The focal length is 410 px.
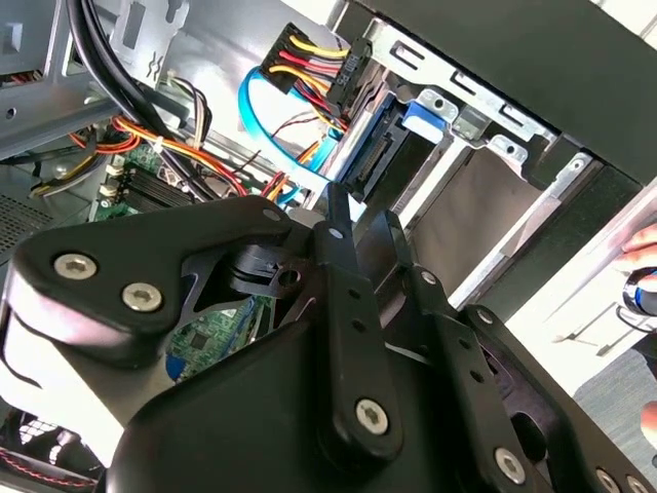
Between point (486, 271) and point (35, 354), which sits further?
point (486, 271)

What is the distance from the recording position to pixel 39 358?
6.8cm

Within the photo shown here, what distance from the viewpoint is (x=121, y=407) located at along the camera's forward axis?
0.205 feet

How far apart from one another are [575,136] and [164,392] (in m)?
0.15

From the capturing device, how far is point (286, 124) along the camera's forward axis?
319 millimetres

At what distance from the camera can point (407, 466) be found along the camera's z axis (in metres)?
0.07

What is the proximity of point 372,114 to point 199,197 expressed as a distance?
14.7cm

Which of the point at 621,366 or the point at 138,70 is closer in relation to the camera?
the point at 138,70

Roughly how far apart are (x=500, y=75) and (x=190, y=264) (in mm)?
120

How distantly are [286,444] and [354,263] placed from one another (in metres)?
0.06

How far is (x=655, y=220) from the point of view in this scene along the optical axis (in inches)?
13.39

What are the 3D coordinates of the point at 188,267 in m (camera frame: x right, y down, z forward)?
(-0.029, 0.005, 0.086)

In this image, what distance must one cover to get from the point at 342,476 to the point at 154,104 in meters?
0.32

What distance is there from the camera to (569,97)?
0.14 meters

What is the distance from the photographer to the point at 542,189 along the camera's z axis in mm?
161

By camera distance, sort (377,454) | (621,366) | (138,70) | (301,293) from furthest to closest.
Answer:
(621,366) → (138,70) → (301,293) → (377,454)

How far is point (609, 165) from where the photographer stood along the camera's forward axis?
0.15 metres

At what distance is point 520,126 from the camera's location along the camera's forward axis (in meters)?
0.15

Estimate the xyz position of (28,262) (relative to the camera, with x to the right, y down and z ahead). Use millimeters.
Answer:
(-48, 3, 65)

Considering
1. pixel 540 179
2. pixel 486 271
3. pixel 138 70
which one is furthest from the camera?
pixel 138 70

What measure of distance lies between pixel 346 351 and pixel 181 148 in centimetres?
19.8

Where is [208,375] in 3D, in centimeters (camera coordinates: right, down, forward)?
(-2.0, 2.2, 6.9)

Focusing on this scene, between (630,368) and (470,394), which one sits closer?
(470,394)
